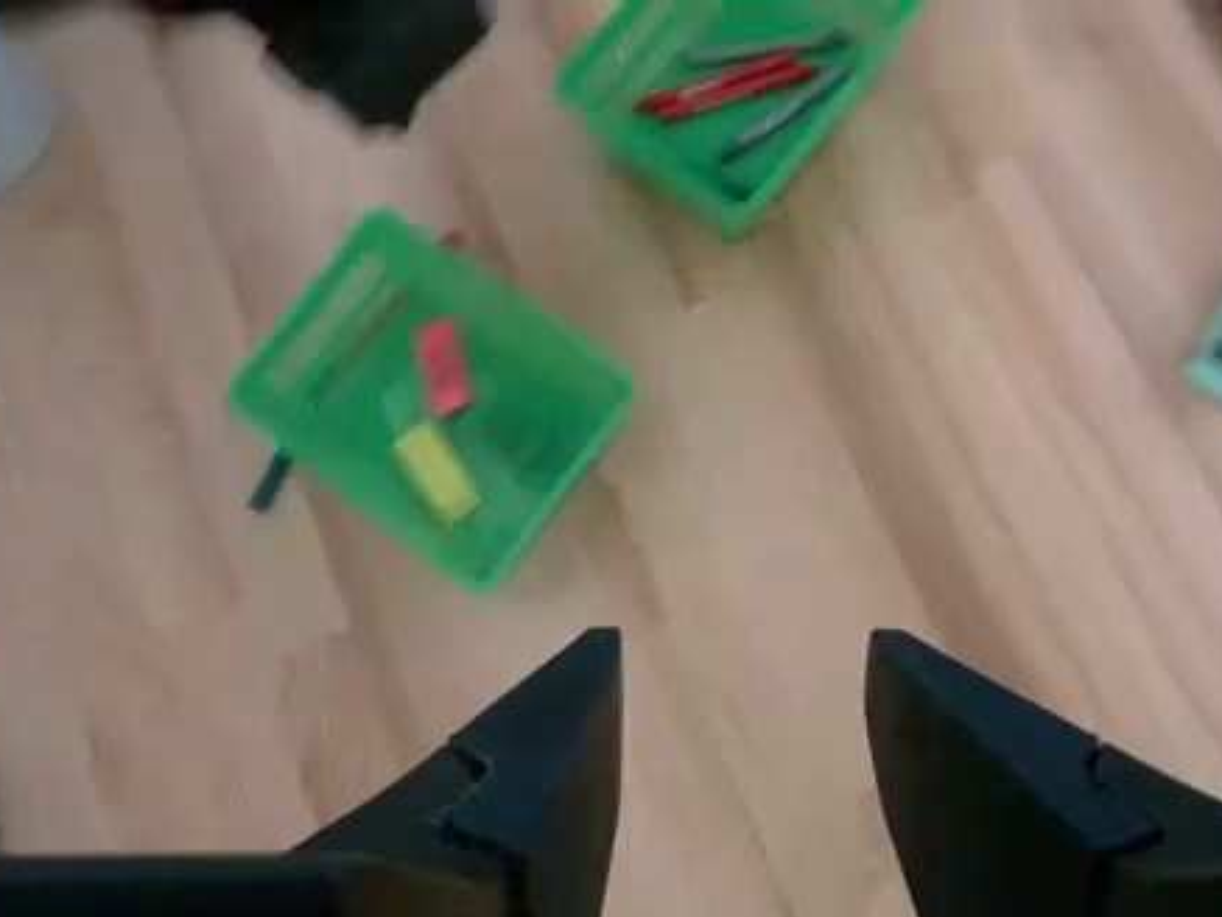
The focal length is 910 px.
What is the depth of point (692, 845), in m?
0.405
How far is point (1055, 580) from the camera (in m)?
0.415
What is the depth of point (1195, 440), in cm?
42.2
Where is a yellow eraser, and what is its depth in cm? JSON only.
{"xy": [432, 462], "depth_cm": 43.6}
